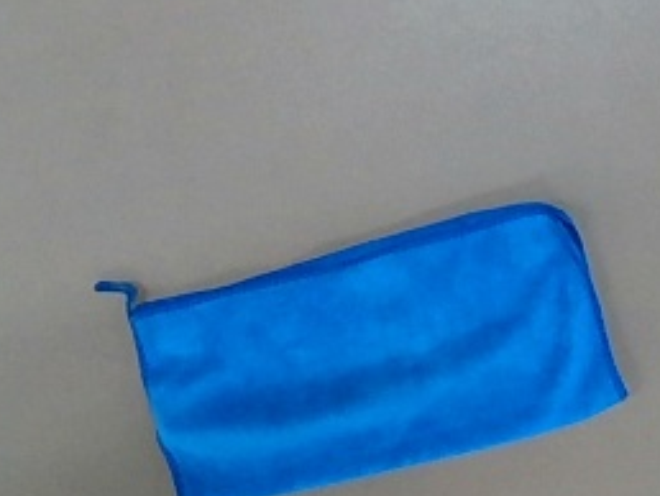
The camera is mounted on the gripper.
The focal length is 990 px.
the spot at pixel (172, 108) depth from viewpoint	60.7 cm
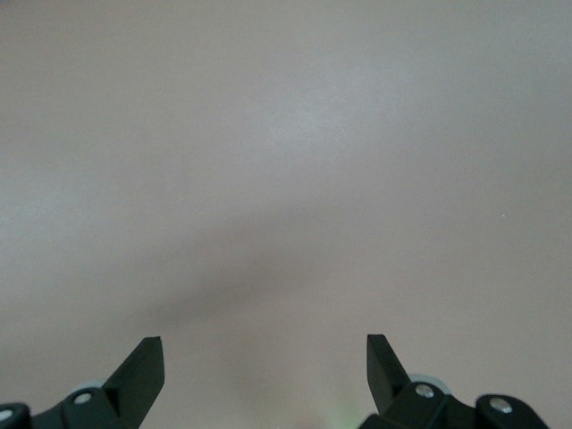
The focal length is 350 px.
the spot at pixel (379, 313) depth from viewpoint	62.3 cm
